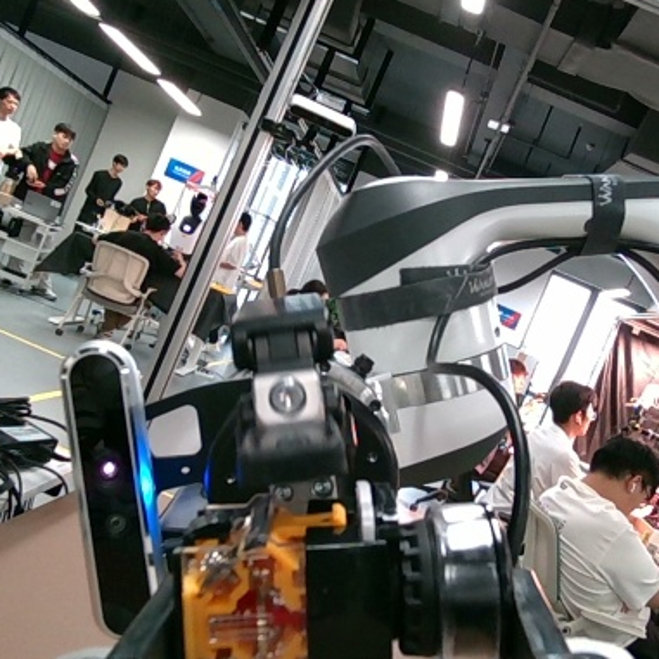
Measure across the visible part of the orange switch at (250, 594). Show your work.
Physical span ≈ 2.4 cm
Edge pixels: (182, 578), (306, 608)
Span in pixels = √((306 − 182)² + (608 − 578)²) = 128 px
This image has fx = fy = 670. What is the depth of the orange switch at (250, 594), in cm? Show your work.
Depth = focal length × physical span ÷ span in pixels = 670 × 2.4 ÷ 128 = 12.6 cm
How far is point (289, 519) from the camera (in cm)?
13.1
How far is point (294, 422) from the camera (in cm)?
13.8
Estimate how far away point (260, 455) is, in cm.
13.3
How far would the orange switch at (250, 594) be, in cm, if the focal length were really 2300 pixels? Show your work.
Depth = focal length × physical span ÷ span in pixels = 2300 × 2.4 ÷ 128 = 43.1 cm
